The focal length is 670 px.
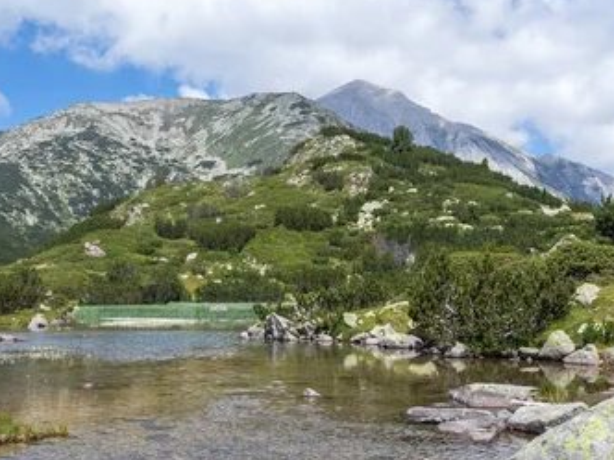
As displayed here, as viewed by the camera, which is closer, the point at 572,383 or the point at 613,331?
the point at 572,383

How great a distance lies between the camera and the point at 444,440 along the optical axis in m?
28.2

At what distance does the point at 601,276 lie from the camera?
7471cm

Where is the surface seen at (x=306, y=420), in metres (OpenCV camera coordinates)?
(-0.09, 9.37, 32.66)

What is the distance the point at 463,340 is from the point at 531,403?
116 feet

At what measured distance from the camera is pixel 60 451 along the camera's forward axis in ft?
80.4

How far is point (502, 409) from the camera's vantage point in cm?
3538

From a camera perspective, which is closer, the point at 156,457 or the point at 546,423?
the point at 156,457

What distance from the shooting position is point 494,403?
3673 centimetres

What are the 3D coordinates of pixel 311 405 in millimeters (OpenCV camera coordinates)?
(204, 9790, 37081)

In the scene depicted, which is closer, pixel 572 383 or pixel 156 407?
pixel 156 407

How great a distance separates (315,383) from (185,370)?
1300 centimetres

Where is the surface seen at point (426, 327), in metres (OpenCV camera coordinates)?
(12.11, 10.31, 71.56)

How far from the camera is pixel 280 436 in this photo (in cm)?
2863

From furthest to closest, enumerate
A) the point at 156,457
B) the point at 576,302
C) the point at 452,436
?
the point at 576,302 > the point at 452,436 > the point at 156,457

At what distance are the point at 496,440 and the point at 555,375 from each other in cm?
2232

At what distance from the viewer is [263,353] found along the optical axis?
7169cm

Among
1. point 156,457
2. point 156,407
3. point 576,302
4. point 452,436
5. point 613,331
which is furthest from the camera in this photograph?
point 576,302

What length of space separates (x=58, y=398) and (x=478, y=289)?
140 feet

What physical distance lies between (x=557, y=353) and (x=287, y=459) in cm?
4030

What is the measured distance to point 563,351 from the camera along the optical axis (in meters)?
58.4

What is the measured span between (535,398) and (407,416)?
26.6 ft

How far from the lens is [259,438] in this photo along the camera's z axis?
28.1 m
